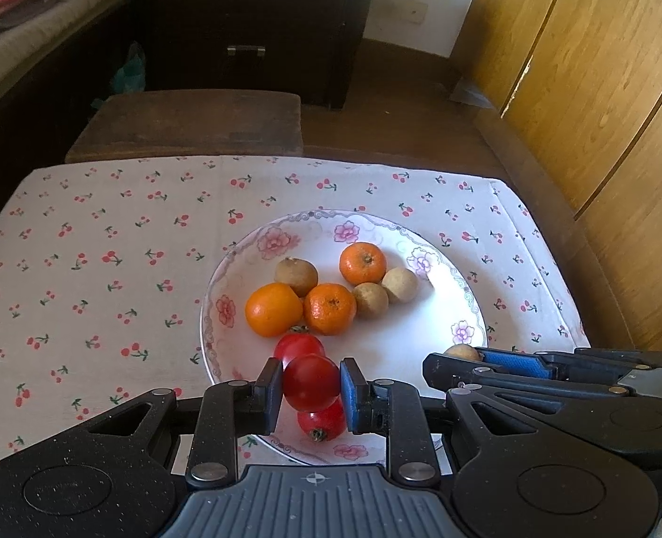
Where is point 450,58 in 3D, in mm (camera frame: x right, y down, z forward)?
(476, -829, 1148)

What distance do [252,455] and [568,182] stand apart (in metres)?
0.859

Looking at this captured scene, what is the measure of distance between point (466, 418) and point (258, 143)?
1.152 feet

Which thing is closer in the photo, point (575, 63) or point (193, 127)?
point (193, 127)

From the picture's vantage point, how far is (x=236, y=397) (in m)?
0.102

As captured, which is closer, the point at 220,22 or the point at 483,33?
the point at 220,22

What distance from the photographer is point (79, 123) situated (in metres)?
0.472

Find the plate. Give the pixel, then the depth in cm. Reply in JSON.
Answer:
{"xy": [452, 293], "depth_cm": 25.2}

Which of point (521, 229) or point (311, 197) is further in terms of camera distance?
point (521, 229)

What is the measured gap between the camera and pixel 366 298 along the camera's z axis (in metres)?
0.235

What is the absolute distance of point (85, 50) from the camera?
1.391 ft

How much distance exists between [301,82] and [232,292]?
800mm

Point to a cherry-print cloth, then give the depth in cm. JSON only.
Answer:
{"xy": [104, 260], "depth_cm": 24.3}

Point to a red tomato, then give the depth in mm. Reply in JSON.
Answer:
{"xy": [310, 382], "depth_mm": 142}

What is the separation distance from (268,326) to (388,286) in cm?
9.0

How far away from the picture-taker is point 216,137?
35.9 centimetres

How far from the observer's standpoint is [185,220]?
0.285 metres

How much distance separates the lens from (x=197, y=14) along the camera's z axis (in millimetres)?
627

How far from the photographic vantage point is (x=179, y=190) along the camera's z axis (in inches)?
12.02

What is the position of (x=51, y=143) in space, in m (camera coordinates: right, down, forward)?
(-0.425, -0.201, 0.388)
